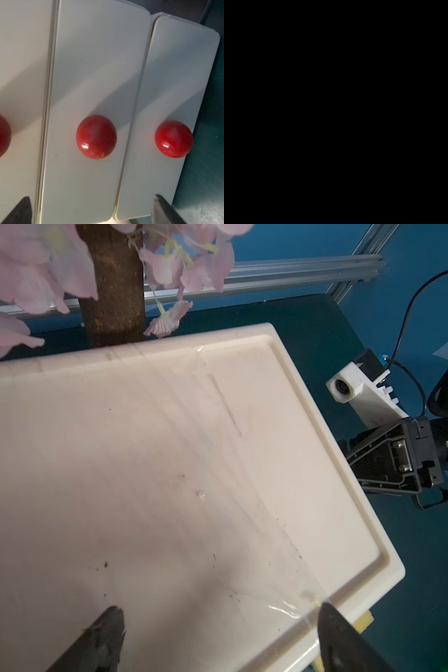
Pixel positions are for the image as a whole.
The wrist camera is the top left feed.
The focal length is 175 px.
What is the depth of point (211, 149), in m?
0.162
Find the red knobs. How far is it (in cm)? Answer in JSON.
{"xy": [96, 139], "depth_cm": 12.5}
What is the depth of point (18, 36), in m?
0.110
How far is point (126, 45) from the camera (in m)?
0.131
